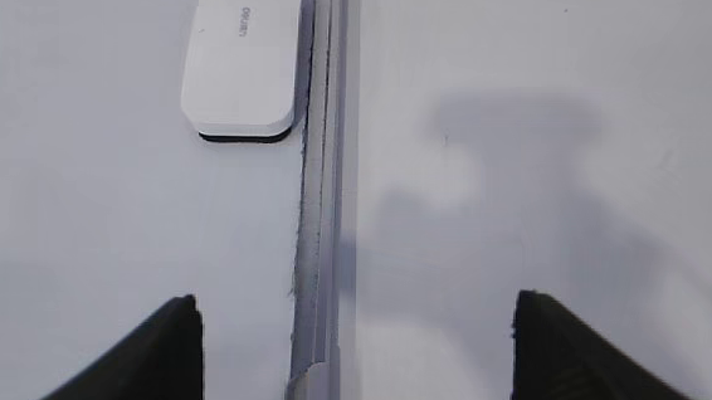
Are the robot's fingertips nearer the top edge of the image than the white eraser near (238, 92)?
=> no
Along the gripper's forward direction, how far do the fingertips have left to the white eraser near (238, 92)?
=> ~23.9 centimetres
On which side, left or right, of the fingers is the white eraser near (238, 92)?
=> left
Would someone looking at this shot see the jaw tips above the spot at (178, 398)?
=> yes
